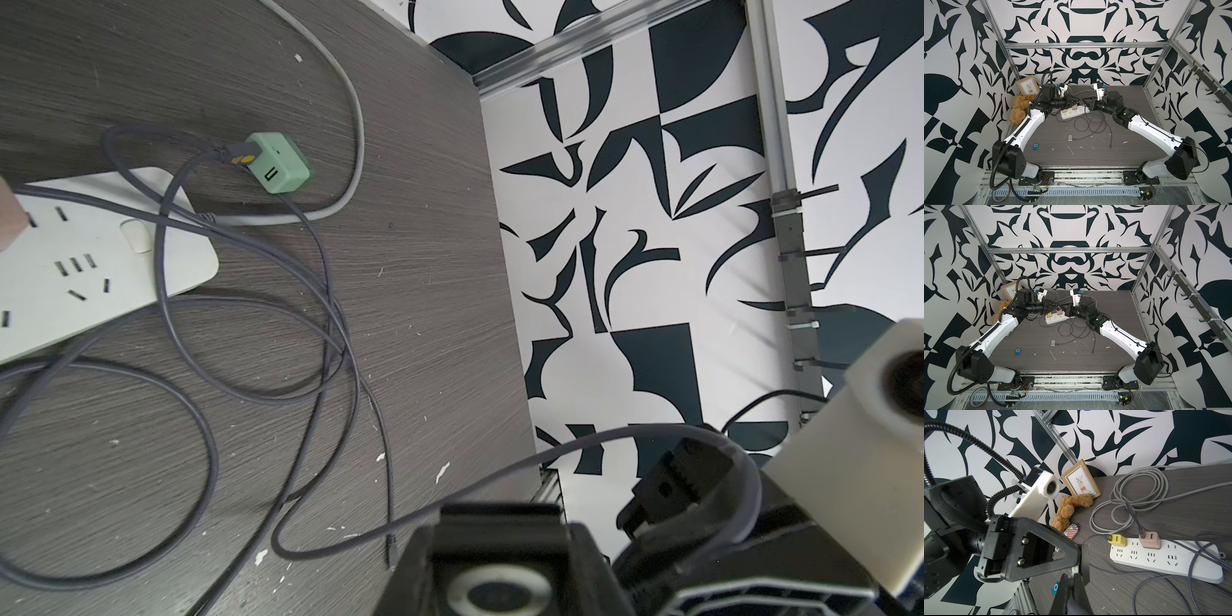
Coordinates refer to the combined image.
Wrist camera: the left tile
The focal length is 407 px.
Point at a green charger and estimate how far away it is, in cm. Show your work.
Position in the image: (278, 163)
Endpoints: (258, 182), (293, 141)
Apparent size = √((293 − 258)² + (182 − 141)²) = 54 px
Real size ≈ 4.6 cm
Distance from the camera = focal length × real size ÷ apparent size = 407 × 4.6 ÷ 54 = 34.7 cm
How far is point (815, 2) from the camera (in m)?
0.57
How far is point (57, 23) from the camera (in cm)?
24.7
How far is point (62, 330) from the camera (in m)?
0.21
